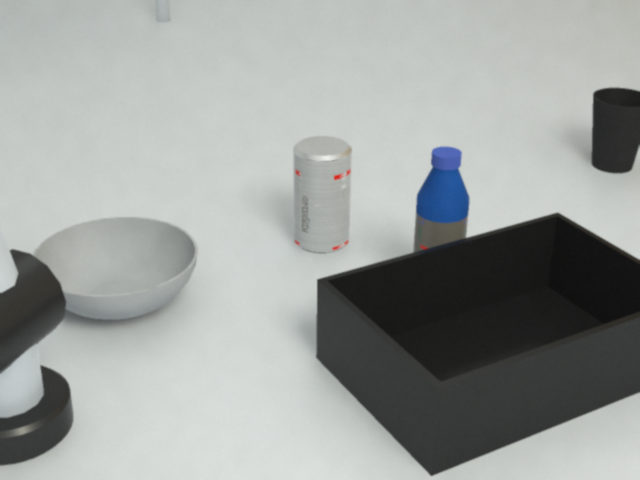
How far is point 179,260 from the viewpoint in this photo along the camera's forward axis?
3.503 feet

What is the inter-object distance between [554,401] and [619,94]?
0.647 meters

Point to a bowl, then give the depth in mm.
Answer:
(119, 265), 1089 mm

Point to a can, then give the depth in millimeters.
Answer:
[321, 193], 1100 millimeters

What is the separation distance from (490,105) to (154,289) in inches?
31.37

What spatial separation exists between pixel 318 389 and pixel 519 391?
190mm

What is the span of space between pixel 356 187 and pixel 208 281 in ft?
0.982

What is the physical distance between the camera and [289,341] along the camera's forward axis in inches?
38.60

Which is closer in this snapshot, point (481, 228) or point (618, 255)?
point (618, 255)

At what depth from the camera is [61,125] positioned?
1.480 m

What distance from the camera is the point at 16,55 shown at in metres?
1.775

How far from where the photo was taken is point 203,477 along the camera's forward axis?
2.642 feet

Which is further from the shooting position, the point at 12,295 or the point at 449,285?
the point at 449,285

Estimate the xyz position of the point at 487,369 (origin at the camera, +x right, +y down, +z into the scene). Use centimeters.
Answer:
(13.4, 10.4, 79.2)

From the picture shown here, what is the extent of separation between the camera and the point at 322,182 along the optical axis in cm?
109.4

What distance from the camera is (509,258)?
102.5cm

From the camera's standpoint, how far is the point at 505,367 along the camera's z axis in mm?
798

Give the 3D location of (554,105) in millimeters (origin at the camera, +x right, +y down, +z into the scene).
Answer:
(375, -215, 1581)

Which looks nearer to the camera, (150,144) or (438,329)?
(438,329)
